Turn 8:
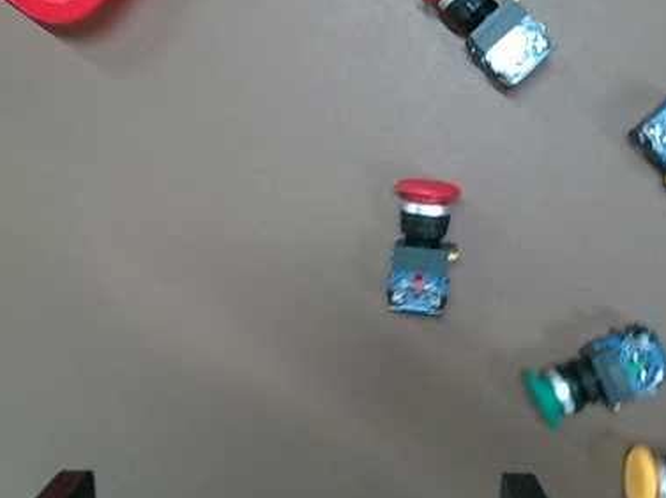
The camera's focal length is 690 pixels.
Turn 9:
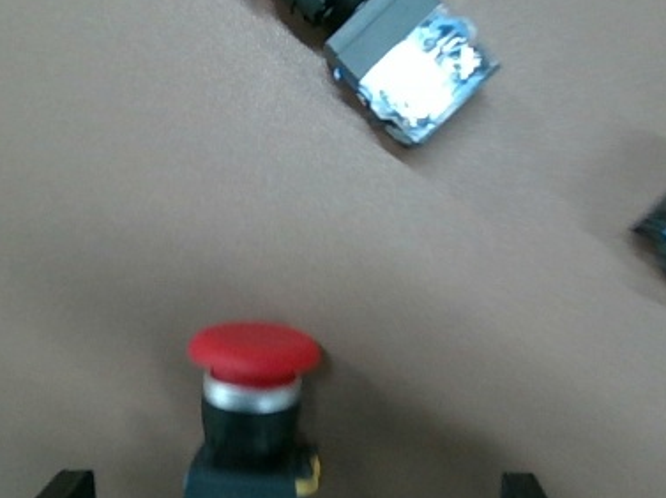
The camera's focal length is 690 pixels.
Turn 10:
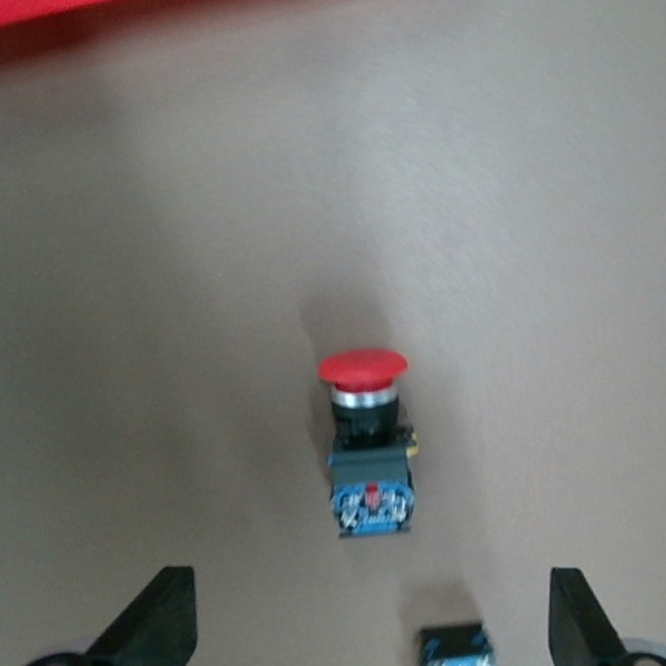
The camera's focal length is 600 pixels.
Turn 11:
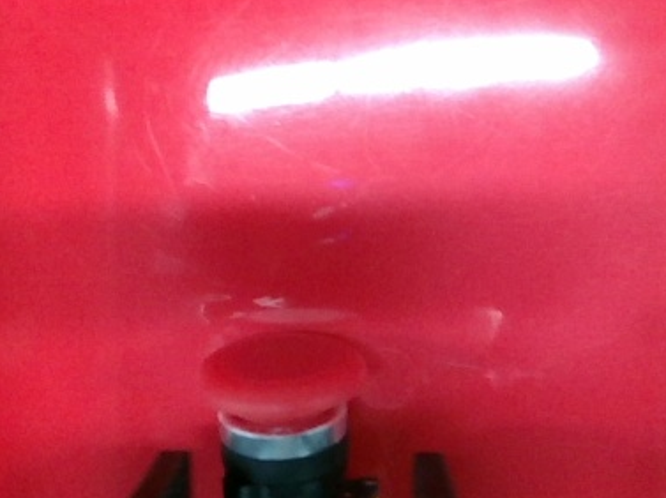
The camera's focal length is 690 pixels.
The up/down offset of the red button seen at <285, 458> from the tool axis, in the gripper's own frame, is 1.5 centimeters up.
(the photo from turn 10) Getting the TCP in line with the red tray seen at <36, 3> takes 12.6 centimeters to the left and 18.4 centimeters up.
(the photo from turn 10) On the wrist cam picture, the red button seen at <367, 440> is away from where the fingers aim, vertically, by 1.7 centimeters up.
